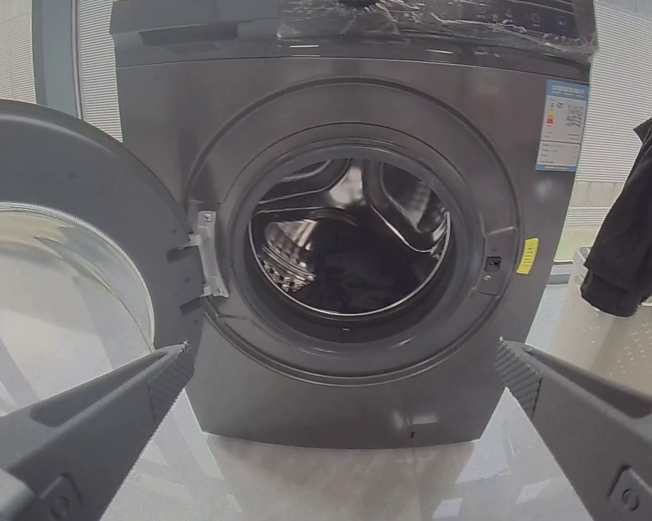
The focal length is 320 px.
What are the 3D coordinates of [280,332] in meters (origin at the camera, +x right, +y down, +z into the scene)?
(-0.067, 0.109, 0.492)

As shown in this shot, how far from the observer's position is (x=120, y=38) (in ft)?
0.906

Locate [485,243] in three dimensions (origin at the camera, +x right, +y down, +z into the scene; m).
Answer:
(0.210, -0.016, 0.399)

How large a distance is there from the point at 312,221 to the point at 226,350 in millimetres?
291

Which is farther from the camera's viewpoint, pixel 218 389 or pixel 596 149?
pixel 596 149

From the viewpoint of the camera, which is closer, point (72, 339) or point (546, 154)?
point (72, 339)

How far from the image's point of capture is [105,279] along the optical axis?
0.937 feet

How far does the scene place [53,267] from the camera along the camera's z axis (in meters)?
0.241

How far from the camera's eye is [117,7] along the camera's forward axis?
259 mm

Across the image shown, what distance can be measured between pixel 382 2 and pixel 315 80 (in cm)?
10.9

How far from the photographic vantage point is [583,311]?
0.613m

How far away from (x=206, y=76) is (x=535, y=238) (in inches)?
17.99

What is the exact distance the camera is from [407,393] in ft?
1.777

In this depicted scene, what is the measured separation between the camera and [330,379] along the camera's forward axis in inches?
20.79

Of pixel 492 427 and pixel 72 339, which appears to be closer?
pixel 72 339

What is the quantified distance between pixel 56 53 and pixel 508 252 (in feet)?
4.664

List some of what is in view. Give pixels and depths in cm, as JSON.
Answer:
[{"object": "machine", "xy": [338, 71], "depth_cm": 29.4}, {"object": "drum", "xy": [349, 257], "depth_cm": 62.2}]

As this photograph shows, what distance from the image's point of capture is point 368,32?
0.874ft
